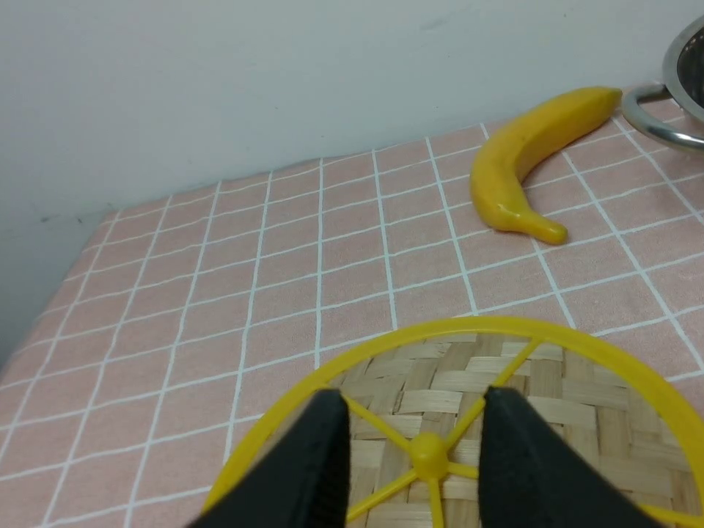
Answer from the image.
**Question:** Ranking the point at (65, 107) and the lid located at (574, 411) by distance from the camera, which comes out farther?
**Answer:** the point at (65, 107)

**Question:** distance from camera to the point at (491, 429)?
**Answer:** ~10.1 cm

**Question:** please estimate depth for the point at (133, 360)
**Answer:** ~39.7 cm

